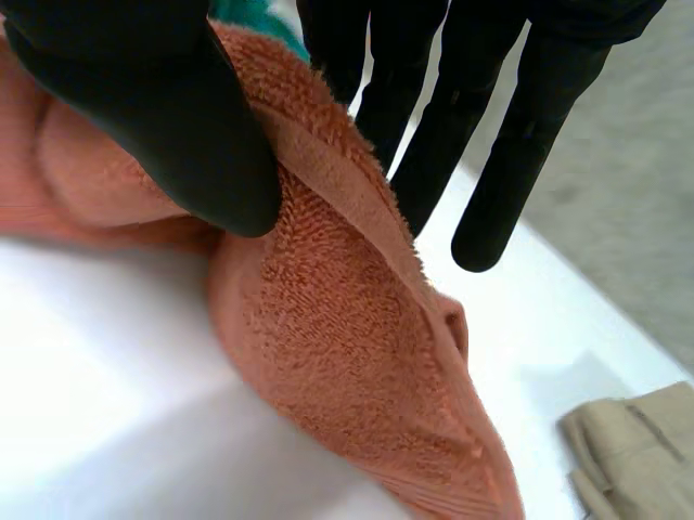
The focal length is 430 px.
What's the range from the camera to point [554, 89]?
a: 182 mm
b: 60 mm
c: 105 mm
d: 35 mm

c

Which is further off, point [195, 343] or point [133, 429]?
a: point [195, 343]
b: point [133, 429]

a

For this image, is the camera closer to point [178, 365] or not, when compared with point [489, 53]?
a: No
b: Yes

a

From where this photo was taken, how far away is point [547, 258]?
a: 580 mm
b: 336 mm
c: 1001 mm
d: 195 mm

a

